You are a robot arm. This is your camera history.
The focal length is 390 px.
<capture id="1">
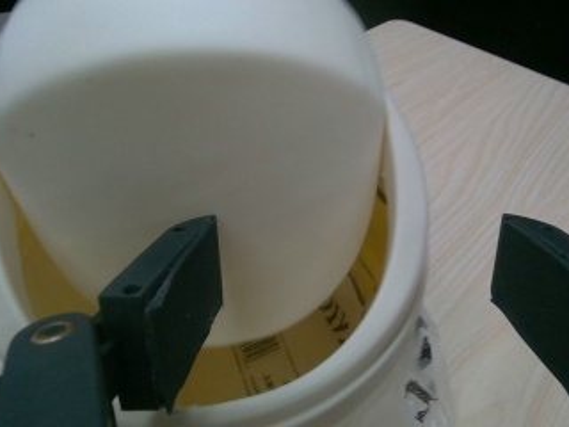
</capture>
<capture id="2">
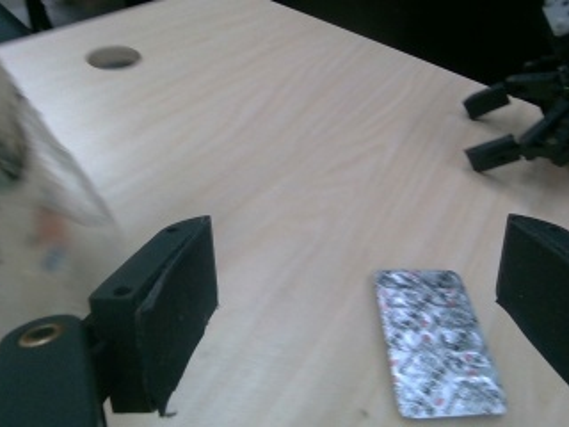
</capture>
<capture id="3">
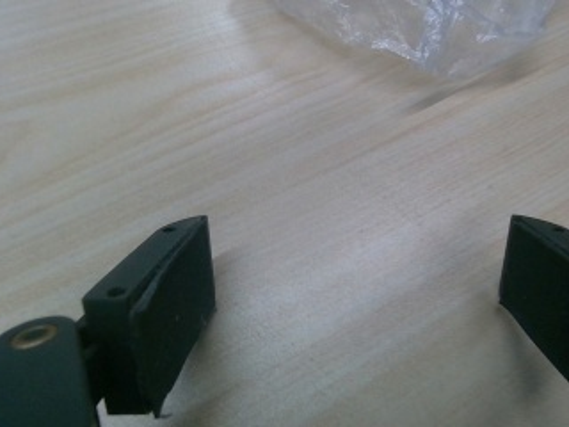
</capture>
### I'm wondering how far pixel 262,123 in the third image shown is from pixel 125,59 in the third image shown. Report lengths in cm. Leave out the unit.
6.2

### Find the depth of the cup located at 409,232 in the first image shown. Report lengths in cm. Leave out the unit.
10.1

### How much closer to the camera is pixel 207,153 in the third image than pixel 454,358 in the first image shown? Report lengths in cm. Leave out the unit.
9.5

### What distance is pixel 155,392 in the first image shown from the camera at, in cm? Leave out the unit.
6.7

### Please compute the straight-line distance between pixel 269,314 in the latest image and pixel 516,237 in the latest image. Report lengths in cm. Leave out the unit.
6.6

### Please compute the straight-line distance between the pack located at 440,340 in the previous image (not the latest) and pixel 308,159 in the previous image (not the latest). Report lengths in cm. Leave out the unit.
17.0

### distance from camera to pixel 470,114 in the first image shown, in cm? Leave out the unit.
39.0

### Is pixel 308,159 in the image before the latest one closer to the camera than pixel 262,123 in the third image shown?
no

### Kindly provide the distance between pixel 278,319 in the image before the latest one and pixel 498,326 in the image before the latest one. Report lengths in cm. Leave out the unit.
13.5

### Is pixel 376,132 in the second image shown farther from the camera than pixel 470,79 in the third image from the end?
no

